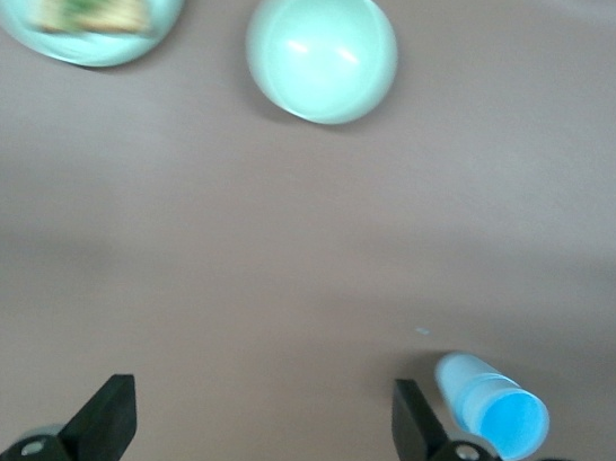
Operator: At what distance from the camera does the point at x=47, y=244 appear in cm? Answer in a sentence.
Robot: The point at x=47, y=244 is at a depth of 50.3 cm.
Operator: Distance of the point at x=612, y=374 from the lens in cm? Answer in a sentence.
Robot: In camera coordinates, the point at x=612, y=374 has a depth of 56.7 cm.
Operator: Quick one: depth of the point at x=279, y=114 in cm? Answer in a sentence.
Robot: The estimated depth of the point at x=279, y=114 from the camera is 49.7 cm.
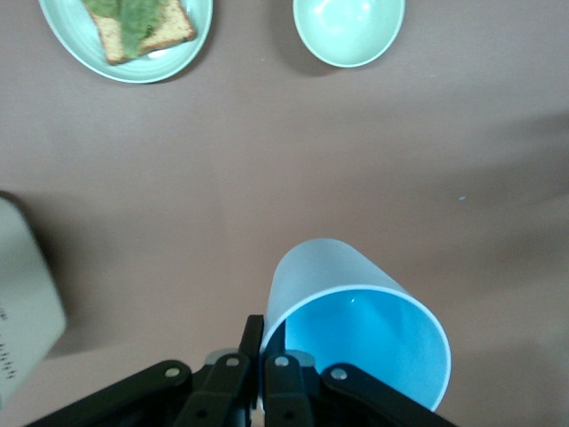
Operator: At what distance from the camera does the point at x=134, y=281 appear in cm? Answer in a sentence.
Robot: The point at x=134, y=281 is at a depth of 54.8 cm.
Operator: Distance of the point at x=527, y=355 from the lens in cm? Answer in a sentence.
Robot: In camera coordinates, the point at x=527, y=355 has a depth of 69.2 cm.
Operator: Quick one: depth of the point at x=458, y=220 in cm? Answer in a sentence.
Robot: The estimated depth of the point at x=458, y=220 from the camera is 57.7 cm.
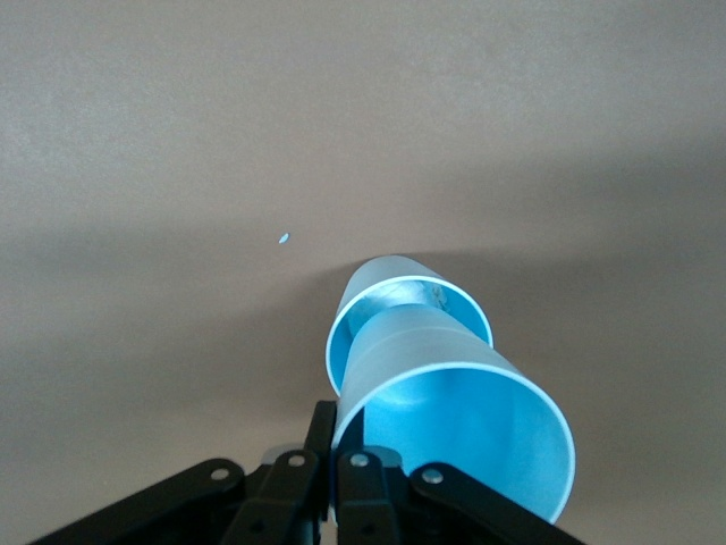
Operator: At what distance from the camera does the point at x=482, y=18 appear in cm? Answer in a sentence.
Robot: The point at x=482, y=18 is at a depth of 23.5 cm.
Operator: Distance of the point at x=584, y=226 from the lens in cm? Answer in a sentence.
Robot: In camera coordinates, the point at x=584, y=226 has a depth of 27.1 cm.
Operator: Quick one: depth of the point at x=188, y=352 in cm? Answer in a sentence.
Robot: The estimated depth of the point at x=188, y=352 from the camera is 27.9 cm.
